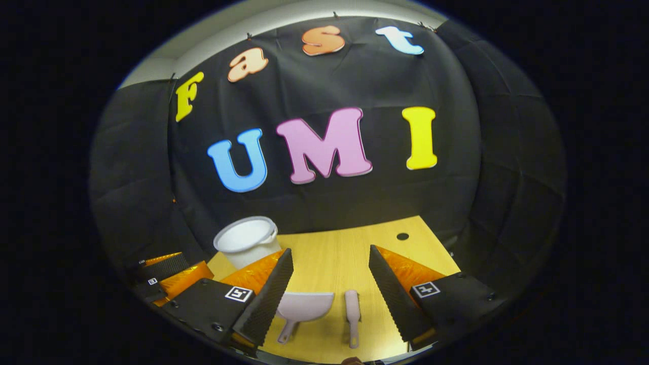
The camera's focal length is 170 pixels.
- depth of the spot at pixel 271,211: 55.8cm
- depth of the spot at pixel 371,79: 34.2cm
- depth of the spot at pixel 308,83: 36.4cm
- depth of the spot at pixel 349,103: 38.7cm
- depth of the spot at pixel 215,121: 43.4cm
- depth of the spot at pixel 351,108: 39.3cm
